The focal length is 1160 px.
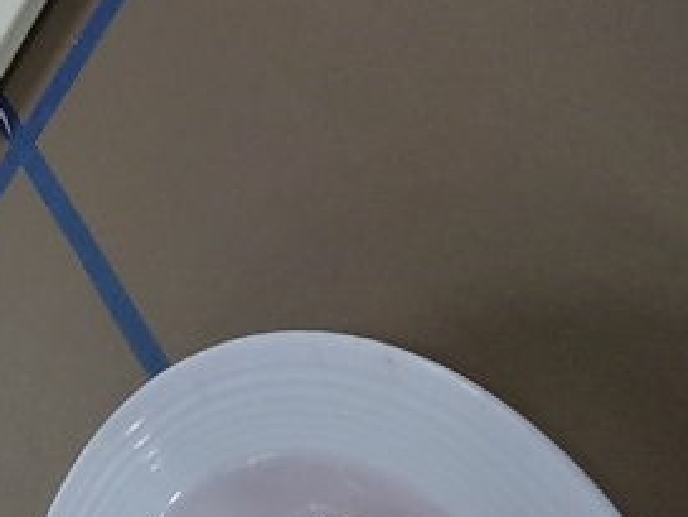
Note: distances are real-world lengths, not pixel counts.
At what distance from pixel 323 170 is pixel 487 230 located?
0.186 feet

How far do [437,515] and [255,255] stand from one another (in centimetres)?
10.5

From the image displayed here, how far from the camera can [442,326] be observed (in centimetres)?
30.2

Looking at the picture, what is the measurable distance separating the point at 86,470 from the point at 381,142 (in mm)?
124

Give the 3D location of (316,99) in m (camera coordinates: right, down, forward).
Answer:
(-0.008, -0.046, 0.332)

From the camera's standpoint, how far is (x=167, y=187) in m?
0.368

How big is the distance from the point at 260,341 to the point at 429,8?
9.9 centimetres

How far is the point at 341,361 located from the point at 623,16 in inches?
4.16

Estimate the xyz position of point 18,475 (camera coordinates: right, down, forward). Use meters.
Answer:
(-0.113, 0.075, 0.405)

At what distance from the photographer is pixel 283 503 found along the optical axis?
30.1cm

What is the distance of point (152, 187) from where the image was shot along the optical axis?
0.372 m

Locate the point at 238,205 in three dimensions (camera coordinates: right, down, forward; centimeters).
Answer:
(-3.2, -1.6, 34.9)

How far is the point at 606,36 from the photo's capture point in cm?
27.9

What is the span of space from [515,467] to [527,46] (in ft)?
0.347

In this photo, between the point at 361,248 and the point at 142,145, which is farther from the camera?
the point at 142,145

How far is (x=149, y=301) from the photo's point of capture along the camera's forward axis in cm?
36.9

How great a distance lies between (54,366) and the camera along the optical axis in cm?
39.7

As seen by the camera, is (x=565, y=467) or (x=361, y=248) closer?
(x=565, y=467)

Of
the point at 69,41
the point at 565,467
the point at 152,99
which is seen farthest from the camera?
the point at 69,41

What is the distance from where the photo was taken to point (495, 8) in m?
0.298

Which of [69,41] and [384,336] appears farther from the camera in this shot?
[69,41]

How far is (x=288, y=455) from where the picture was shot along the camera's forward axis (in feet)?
0.963

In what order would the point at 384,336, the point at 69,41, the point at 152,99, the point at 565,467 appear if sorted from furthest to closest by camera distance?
the point at 69,41 → the point at 152,99 → the point at 384,336 → the point at 565,467
